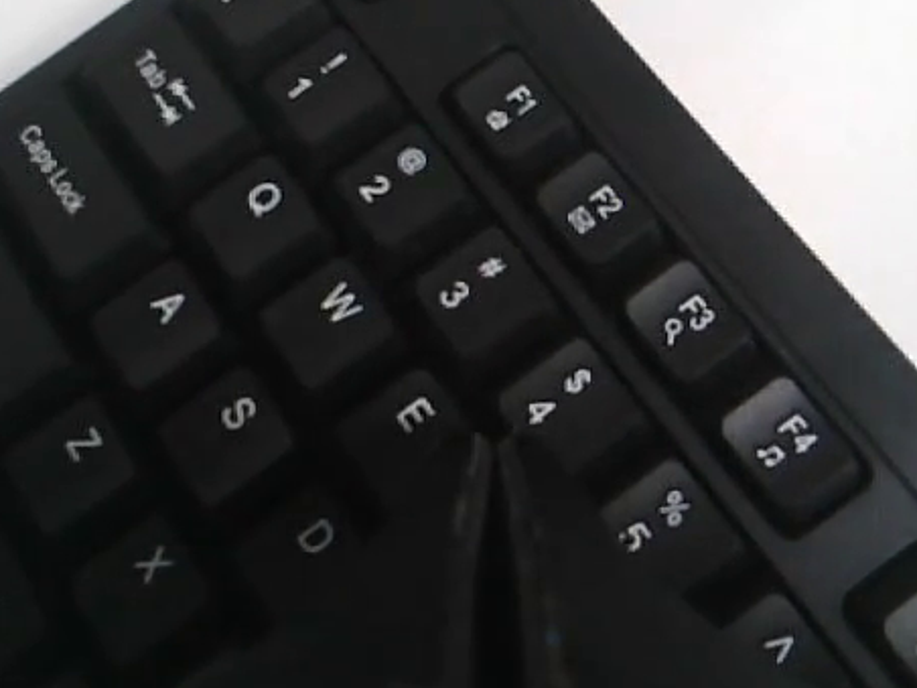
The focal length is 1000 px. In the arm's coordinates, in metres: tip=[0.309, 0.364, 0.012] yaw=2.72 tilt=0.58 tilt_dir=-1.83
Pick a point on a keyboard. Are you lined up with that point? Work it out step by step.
Keyboard: at (351, 205)
Spot straight below the gripper: (494, 556)
Error right in the image ~ -0.020 m
Error up in the image ~ 0.046 m
Image right, in the arm's axes = (cos(yaw), sin(yaw)) = (cos(2.72), sin(2.72)) = (-0.912, 0.409)
Image up, in the arm's axes = (-sin(yaw), cos(yaw)) = (-0.409, -0.912)
Move = error right * image right + error up * image up = -0.020 * (-0.912, 0.409) + 0.046 * (-0.409, -0.912) = (-0.001, -0.050) m
New position = tip + move = (0.309, 0.364) + (-0.001, -0.050) = (0.308, 0.314) m
Distance to move = sqrt((-0.001)**2 + (-0.050)**2) = 0.050 m
Lined up (within 0.02 m)? 0.050 >= 0.02, so no
